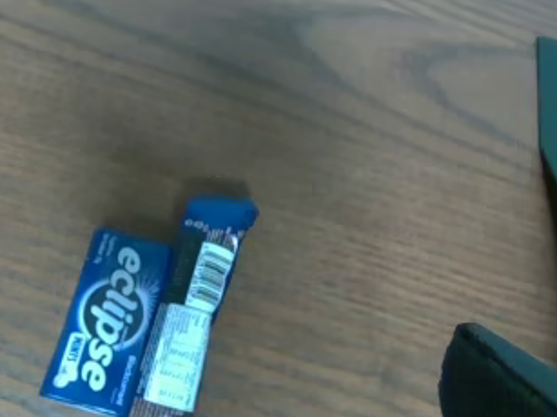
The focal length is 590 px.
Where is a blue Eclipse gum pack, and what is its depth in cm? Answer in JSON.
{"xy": [93, 370], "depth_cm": 24.9}
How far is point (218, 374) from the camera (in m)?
0.277
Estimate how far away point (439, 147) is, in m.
0.337
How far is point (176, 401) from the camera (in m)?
0.245
